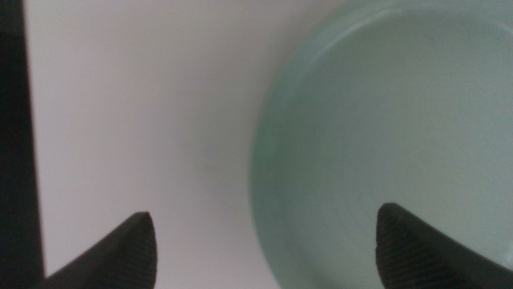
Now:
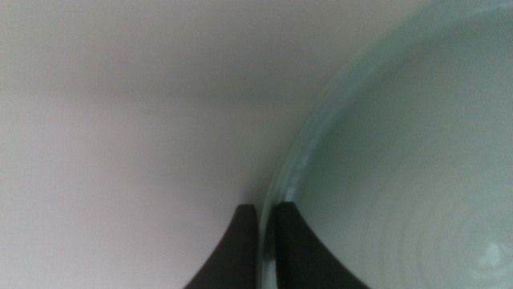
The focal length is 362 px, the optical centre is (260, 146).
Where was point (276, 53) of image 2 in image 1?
[260, 73]
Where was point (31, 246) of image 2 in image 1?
[121, 199]
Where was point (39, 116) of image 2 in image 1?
[127, 119]
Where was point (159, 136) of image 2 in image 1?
[195, 127]
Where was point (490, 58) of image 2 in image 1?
[397, 65]
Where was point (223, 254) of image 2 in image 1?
on the gripper
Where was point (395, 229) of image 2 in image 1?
[349, 181]
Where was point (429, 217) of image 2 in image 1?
[371, 171]
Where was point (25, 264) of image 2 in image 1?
[117, 212]
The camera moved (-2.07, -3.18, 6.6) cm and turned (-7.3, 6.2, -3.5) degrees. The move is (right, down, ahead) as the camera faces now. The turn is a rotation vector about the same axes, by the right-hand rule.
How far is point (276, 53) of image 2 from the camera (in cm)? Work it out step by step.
Match in image 1: (260, 73)
Lens distortion: small
With the camera's turn undone = (260, 73) rotated by (7.3, -6.2, 3.5) degrees = (226, 22)
Parallax in x = 226 - 276 = -50 px
Pixels from centre = 226 - 260 = -34 px
Depth = (focal length * move right - pixels from centre * move ahead) / parallax = (362 * (-2.07) - (-34) * 6.6) / (-50) = (-749.34 - (-224.4)) / (-50) = -524.94 / (-50) = 10.5 cm
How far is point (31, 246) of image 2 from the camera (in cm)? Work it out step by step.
Match in image 1: (121, 199)
Lens distortion: small
With the camera's turn undone = (121, 199) rotated by (7.3, -6.2, 3.5) degrees = (74, 144)
Parallax in y = 144 - 246 = -102 px
Pixels from centre = 144 - 146 = -2 px
Depth = (focal length * move down - pixels from centre * move ahead) / parallax = (362 * (-3.18) - (-2) * 6.6) / (-102) = (-1151.16 - (-13.2)) / (-102) = -1137.96 / (-102) = 11.2 cm
